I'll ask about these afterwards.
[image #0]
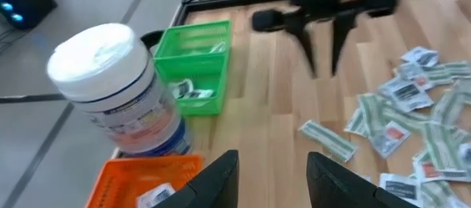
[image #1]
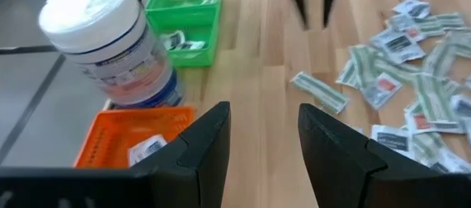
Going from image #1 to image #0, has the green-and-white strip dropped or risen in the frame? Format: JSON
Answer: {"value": "dropped"}
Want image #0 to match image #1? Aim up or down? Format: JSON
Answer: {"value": "down"}
